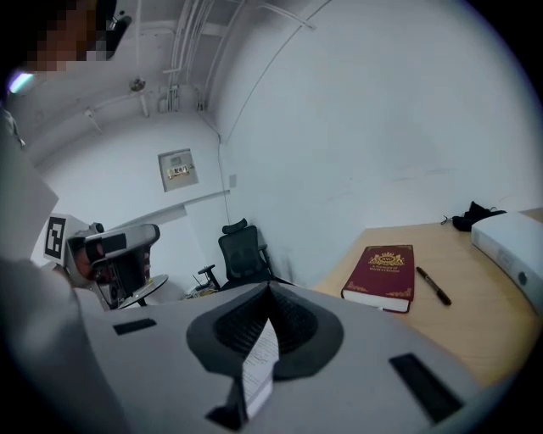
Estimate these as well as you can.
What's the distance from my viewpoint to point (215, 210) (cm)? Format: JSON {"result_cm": 165.4}
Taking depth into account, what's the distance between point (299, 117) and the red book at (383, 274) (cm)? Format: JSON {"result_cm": 91.0}
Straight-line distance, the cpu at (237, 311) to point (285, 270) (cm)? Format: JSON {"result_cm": null}
